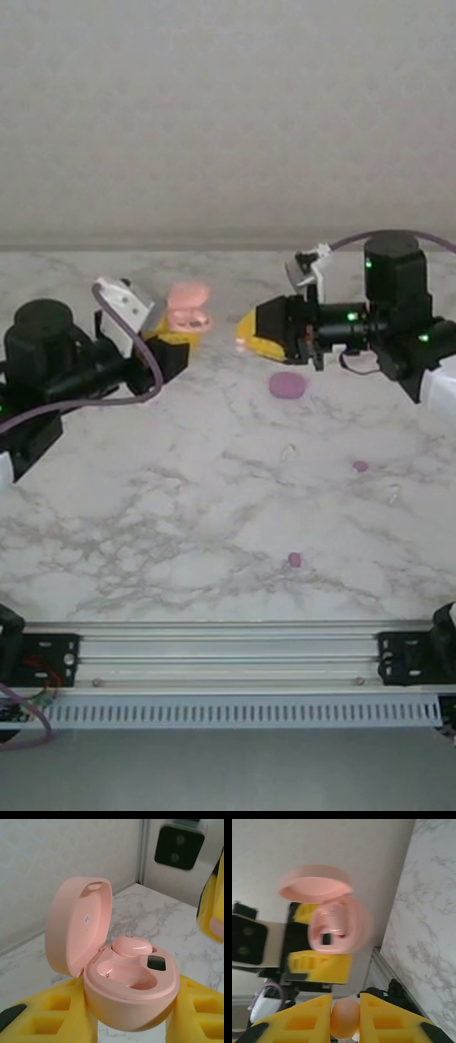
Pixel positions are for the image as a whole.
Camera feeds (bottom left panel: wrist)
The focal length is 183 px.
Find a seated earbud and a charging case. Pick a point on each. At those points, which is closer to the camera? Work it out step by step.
Seated earbud: pixel (131, 946), depth ~ 8.9 cm
Charging case: pixel (130, 991), depth ~ 5.9 cm
Comparison: 5.9 < 8.9
Closer: charging case
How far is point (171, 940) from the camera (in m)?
0.559
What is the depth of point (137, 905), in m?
0.700
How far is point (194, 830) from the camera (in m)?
0.156
